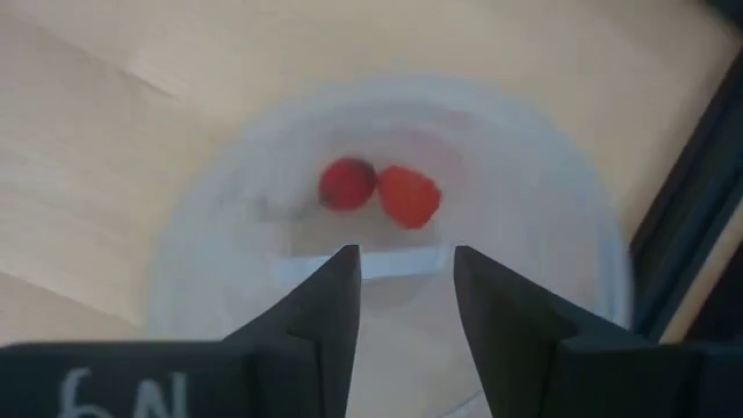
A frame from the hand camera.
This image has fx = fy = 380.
Q1. If the photo were rotated a quarter turn clockwise, would the translucent tupperware tub @ (251, 233) end up nearer the top or bottom?
1) top
2) bottom
A1. 1)

Q2. If you swept your gaze across the photo from one side edge to the other, which edge, right or left, should you start from to reach the translucent tupperware tub @ (251, 233) as early as possible?
1) right
2) left
A2. 2)

